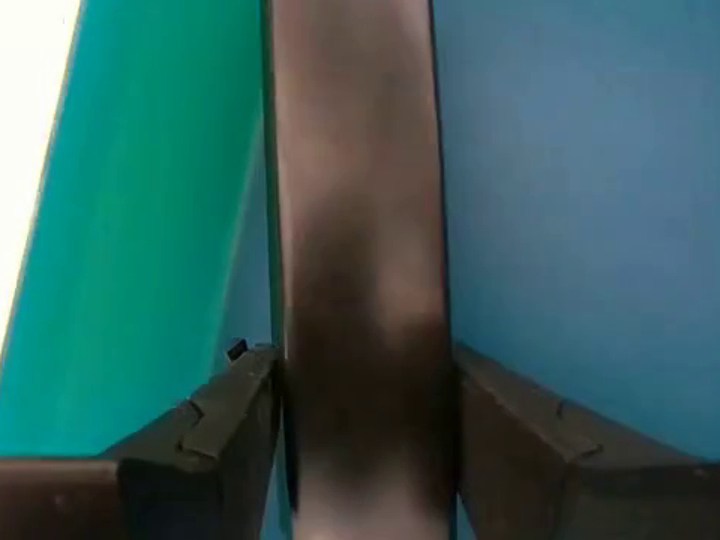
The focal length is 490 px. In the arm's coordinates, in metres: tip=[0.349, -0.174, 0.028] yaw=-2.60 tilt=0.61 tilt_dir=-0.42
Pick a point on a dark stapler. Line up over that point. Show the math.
Dark stapler: pixel (359, 225)
Spot straight below the gripper: (353, 356)
Offset right in the picture ≈ 0.008 m
Offset up in the picture ≈ 0.025 m
Picture right, in the arm's axes = (cos(yaw), sin(yaw)) = (cos(-2.60), sin(-2.60)) = (-0.857, -0.516)
Picture up, in the arm's axes = (-sin(yaw), cos(yaw)) = (0.516, -0.857)
Move = offset right × picture right + offset up × picture up = 0.008 × (-0.857, -0.516) + 0.025 × (0.516, -0.857) = (0.006, -0.026) m
Target = tip + move = (0.349, -0.174) + (0.006, -0.026) = (0.355, -0.200) m
Distance to move = √(0.006² + (-0.026)²) = 0.027 m
Already lined up (within 0.02 m)? 0.027 ≥ 0.02, so no
